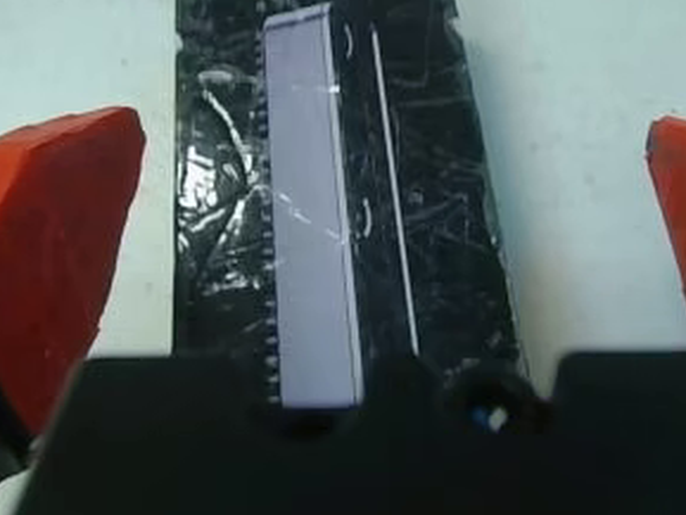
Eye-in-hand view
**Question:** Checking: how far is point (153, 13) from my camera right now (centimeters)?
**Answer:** Maybe 17.3 cm.

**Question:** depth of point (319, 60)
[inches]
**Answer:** Point (319, 60) sits about 5.3 in away.

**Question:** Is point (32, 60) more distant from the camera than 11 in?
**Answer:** No

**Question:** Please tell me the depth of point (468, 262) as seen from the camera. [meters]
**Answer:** It's about 0.120 m away.

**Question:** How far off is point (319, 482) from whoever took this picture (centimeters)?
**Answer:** About 5.3 cm.

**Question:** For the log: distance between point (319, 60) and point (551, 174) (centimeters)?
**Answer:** ~5.5 cm

